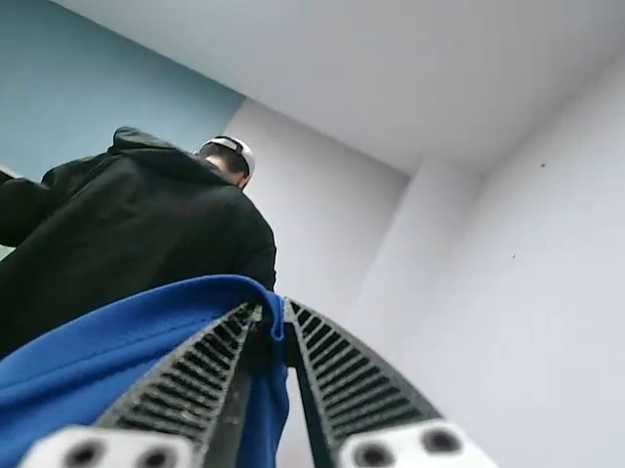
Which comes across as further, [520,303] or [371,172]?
[371,172]

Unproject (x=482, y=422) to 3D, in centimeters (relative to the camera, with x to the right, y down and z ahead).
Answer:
(39.6, 44.0, 100.7)

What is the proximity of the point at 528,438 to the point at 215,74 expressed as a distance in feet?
6.794

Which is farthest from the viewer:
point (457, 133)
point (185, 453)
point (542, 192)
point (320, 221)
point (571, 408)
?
point (320, 221)

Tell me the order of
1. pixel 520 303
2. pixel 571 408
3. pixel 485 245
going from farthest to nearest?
pixel 485 245
pixel 520 303
pixel 571 408

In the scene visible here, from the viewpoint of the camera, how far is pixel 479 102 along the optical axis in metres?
1.635

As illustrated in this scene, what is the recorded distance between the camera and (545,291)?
3.385 ft

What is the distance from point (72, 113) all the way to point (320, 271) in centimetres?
144.1

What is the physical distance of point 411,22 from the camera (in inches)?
59.63

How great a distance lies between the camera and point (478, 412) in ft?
3.441

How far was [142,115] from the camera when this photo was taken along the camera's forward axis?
2.207 m

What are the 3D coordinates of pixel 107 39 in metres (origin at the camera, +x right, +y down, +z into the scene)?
(-1.059, -1.004, 2.362)

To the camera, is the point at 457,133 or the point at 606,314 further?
the point at 457,133

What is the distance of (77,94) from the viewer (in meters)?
2.222

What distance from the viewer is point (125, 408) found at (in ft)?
0.268

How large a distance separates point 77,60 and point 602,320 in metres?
2.496

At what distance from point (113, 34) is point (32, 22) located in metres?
0.433

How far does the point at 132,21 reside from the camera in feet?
7.468

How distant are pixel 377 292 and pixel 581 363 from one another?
3.075ft

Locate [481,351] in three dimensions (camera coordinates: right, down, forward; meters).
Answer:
(0.458, 0.324, 1.170)

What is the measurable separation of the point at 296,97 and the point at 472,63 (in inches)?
33.60

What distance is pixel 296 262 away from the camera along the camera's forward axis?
1970 millimetres

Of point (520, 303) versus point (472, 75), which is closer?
point (520, 303)
